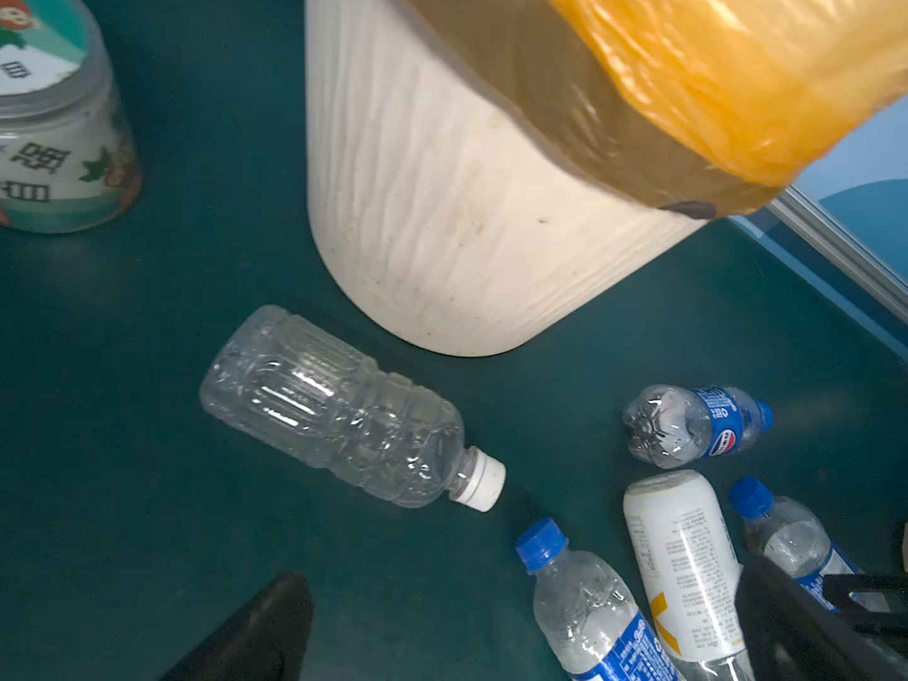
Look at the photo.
**you're the gripper. is the green-white lid less than 60 centimeters from your fingertips?
[A] No
[B] Yes**
[B]

**How far is the white cap from where the fingertips are?
[A] 15.3 centimeters
[B] 7.2 centimeters
[C] 32.5 centimeters**
[A]

